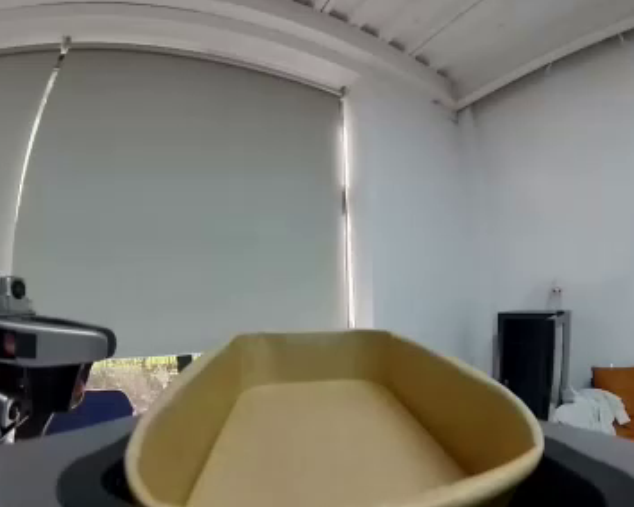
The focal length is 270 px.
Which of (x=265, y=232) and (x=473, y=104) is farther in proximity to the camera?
(x=473, y=104)

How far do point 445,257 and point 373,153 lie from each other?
2.750 feet

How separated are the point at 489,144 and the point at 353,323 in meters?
1.732

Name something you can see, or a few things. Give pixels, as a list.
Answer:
- container (334, 457)
- dark cabinet (536, 360)

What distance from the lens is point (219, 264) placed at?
1.315 meters

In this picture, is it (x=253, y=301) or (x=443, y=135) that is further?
(x=443, y=135)

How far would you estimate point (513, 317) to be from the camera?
1288mm

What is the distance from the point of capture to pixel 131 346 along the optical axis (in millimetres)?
1084

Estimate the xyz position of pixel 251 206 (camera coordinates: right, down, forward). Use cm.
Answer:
(-34.4, -24.8, 143.1)

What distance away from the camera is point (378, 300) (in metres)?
1.435

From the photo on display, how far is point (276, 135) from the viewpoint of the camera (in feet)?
5.109

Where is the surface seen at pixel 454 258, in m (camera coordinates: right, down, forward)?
(0.969, 0.019, 1.779)

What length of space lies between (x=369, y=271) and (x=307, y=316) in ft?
1.387

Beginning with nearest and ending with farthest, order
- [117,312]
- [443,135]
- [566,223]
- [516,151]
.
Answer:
[117,312] → [566,223] → [516,151] → [443,135]

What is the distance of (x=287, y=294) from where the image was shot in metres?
1.428

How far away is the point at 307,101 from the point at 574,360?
2.370 meters

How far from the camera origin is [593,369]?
953 mm

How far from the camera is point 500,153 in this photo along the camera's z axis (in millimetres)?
1747
